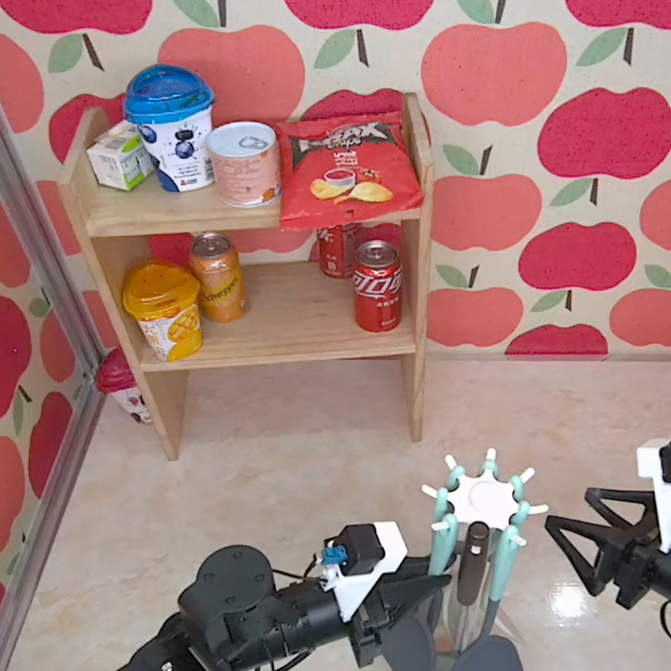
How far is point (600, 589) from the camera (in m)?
0.61
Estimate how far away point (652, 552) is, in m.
0.58
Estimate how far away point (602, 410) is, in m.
1.17
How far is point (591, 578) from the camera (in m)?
0.61
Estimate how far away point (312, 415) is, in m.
1.16
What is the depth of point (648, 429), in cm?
114.3
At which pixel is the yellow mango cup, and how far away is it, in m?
(169, 324), 0.879 m
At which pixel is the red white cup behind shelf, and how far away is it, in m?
(115, 377), 1.070 m
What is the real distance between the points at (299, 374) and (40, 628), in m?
0.55
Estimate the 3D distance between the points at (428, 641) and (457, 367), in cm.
59.5
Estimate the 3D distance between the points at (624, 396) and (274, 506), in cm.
60.8
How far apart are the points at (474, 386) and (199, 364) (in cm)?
47.9
